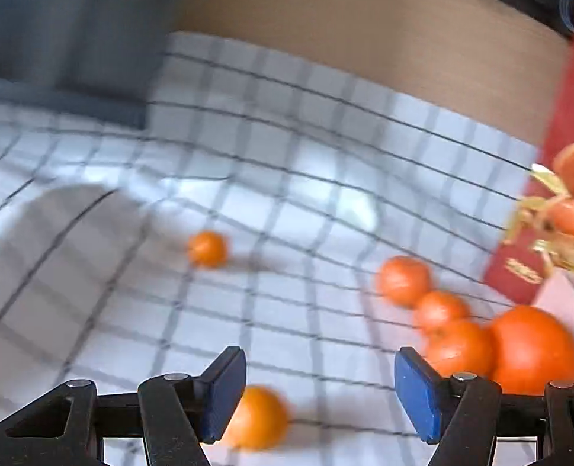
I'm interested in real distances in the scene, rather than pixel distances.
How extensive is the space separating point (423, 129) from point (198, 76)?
24.3cm

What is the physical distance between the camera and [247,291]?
32.9cm

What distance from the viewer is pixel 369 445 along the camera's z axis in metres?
0.221

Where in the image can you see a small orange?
[258,418]

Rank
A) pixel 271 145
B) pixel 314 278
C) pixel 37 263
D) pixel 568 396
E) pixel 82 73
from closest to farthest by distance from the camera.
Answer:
pixel 568 396
pixel 37 263
pixel 82 73
pixel 314 278
pixel 271 145

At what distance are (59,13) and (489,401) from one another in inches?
14.14

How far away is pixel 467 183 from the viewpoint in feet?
1.557

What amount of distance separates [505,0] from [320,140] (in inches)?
10.33

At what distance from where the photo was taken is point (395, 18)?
412 mm

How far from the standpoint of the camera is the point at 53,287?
24.4 centimetres

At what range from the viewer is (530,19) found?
40.0cm

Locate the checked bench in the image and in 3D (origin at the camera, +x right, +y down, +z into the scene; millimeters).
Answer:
(80, 238), at (-143, 3, 284)

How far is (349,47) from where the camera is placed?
0.426m

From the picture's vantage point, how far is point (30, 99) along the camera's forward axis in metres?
0.301

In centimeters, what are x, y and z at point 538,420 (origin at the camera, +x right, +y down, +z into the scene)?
(5.4, 4.0, 7.8)

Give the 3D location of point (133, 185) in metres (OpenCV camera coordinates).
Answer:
(-0.134, -0.042, 0.371)

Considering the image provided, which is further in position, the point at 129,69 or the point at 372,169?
the point at 372,169

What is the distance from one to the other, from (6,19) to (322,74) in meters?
0.310

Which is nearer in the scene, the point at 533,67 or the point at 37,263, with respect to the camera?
the point at 37,263
